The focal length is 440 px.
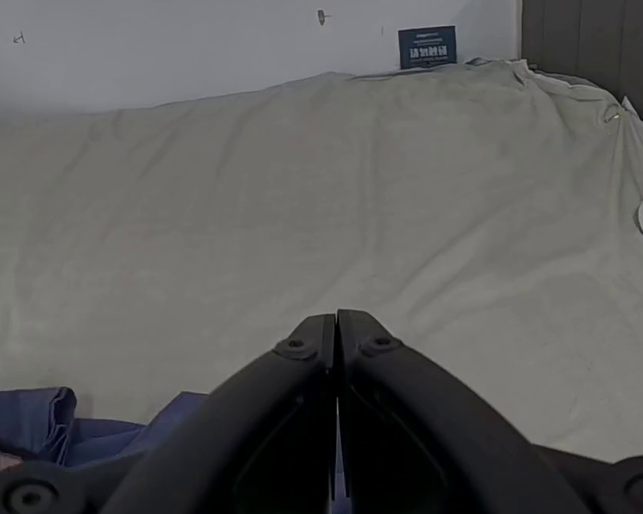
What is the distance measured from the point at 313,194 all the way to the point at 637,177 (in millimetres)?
475

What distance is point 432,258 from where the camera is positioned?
48.7cm

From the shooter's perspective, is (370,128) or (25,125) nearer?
(370,128)

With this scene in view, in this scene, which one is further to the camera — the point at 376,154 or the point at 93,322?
the point at 376,154

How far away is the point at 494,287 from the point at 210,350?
291 mm

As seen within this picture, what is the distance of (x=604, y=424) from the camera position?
30.2 cm

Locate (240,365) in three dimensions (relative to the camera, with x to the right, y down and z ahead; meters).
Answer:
(-0.075, 0.104, 0.408)

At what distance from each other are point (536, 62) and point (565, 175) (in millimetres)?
614

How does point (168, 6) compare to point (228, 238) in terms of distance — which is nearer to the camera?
point (228, 238)

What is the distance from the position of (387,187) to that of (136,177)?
0.442 m

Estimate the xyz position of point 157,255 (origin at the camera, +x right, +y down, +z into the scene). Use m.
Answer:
(-0.211, 0.005, 0.550)

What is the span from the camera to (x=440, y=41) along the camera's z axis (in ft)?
3.730

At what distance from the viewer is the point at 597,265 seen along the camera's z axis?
429 millimetres

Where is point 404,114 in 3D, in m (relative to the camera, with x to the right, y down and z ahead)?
(0.166, -0.278, 0.825)

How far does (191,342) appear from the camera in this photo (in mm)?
433

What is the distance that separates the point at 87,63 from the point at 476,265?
124.2 cm

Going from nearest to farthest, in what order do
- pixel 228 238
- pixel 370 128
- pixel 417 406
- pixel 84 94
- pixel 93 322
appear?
pixel 417 406 < pixel 93 322 < pixel 228 238 < pixel 370 128 < pixel 84 94

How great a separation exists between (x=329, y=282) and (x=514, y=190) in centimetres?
28.7

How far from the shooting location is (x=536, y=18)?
3.026 feet

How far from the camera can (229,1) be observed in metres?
1.046

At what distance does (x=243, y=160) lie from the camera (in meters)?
0.747

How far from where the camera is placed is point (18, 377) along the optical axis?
0.392 meters

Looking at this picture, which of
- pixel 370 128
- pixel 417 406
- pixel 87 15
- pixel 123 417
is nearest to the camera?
pixel 417 406
